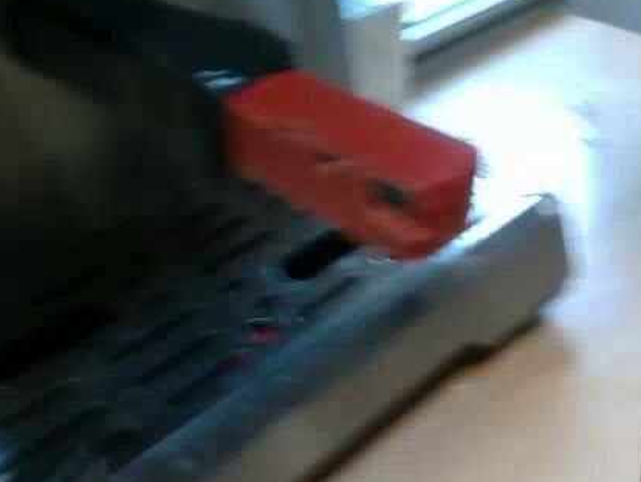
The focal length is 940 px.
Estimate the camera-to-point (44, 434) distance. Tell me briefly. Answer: Point (44, 434) appears at a camera distance of 29.8 cm.
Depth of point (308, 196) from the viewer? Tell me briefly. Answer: The depth of point (308, 196) is 16.7 cm.
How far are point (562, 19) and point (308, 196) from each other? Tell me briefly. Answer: The vector from point (562, 19) to point (308, 196) has a length of 59.6 cm.
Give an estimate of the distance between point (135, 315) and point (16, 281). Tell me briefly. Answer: The real-world distance between point (135, 315) and point (16, 281) is approximately 5.1 cm.
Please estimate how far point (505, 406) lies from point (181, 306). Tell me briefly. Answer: A straight line from point (505, 406) to point (181, 306) would be 13.7 cm long.
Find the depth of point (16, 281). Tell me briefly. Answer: In this image, the depth of point (16, 281) is roughly 36.3 cm.
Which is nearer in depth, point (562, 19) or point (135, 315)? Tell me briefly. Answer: Measured from the camera, the closer of point (562, 19) and point (135, 315) is point (135, 315).
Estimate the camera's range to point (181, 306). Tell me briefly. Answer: Along the camera's viewing axis, point (181, 306) is 35.3 cm out.
